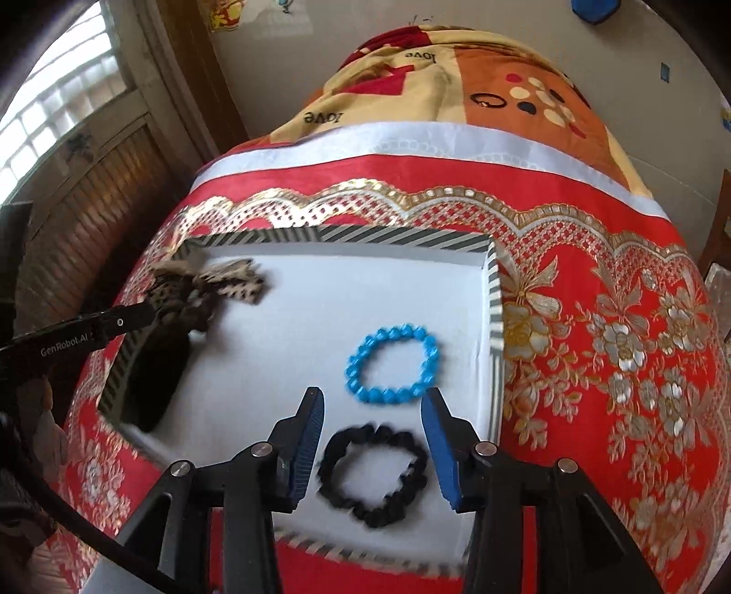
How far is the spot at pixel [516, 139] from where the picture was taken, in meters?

About 0.216 meters from the camera.

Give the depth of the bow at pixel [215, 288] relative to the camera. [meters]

About 0.246 meters.

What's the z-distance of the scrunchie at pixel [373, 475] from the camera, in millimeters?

About 153 millimeters.

